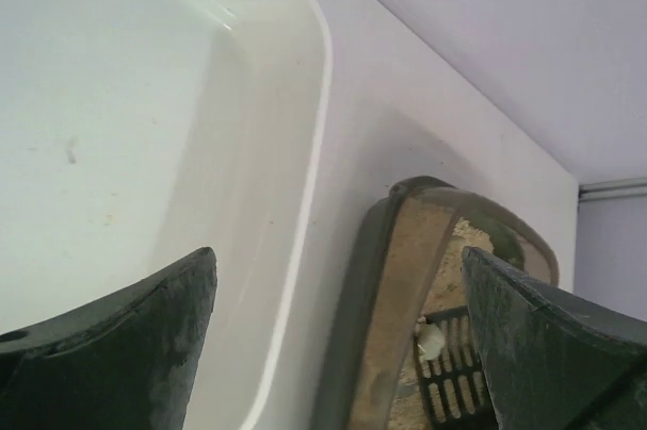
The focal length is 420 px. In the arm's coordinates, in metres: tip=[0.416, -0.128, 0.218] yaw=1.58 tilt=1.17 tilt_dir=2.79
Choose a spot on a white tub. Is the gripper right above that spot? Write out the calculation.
White tub: pixel (164, 76)
Spot straight below the gripper: (163, 266)
Gap right in the picture ≈ -0.010 m
Gap up in the picture ≈ 0.145 m
Picture right, in the arm's axes = (cos(yaw), sin(yaw)) = (cos(1.58), sin(1.58)) = (-0.009, 1.000)
Picture up, in the arm's axes = (-sin(yaw), cos(yaw)) = (-1.000, -0.009)
Move = gap right * picture right + gap up * picture up = -0.010 * (-0.009, 1.000) + 0.145 * (-1.000, -0.009) = (-0.145, -0.011) m
New position = tip + move = (0.416, -0.128) + (-0.145, -0.011) = (0.271, -0.139) m
Length of the move = sqrt((-0.145)^2 + (-0.011)^2) = 0.145 m
Lined up (within 0.02 m)? 0.145 >= 0.02, so no
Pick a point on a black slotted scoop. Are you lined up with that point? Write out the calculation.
Black slotted scoop: pixel (458, 408)
Spot straight below the gripper: (163, 266)
Gap right in the picture ≈ 0.333 m
Gap up in the picture ≈ -0.161 m
Picture right, in the arm's axes = (cos(yaw), sin(yaw)) = (cos(1.58), sin(1.58)) = (-0.009, 1.000)
Picture up, in the arm's axes = (-sin(yaw), cos(yaw)) = (-1.000, -0.009)
Move = gap right * picture right + gap up * picture up = 0.333 * (-0.009, 1.000) + (-0.161) * (-1.000, -0.009) = (0.158, 0.334) m
New position = tip + move = (0.416, -0.128) + (0.158, 0.334) = (0.574, 0.206) m
Length of the move = sqrt(0.158^2 + 0.334^2) = 0.369 m
Lined up (within 0.02 m)? 0.369 >= 0.02, so no
